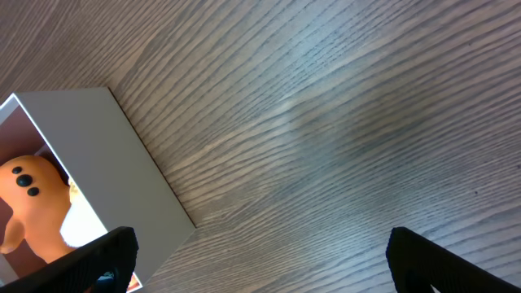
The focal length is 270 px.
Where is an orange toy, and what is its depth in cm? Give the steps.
Location: (33, 187)
Opposite edges: (36, 156), (36, 254)
Span in pixels = 254 - 156 = 98 px
Actual span ≈ 11.2 cm
Distance from the camera = focal length × actual span / span in pixels = 270 × 11.2 / 98 = 30.9 cm
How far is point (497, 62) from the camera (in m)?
0.19
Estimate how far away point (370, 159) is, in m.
0.23
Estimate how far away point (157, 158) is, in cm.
29.7
